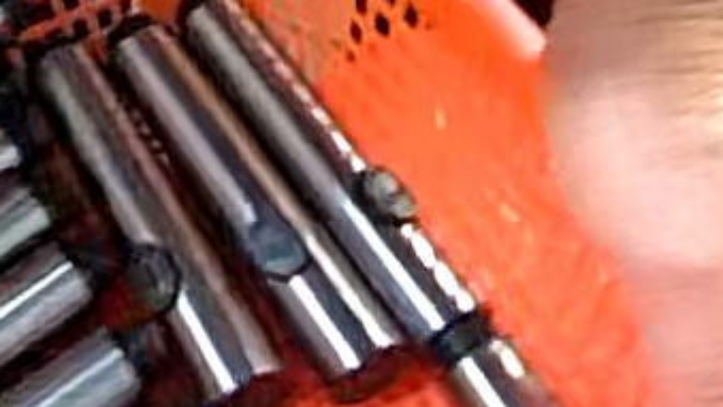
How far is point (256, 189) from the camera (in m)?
0.40
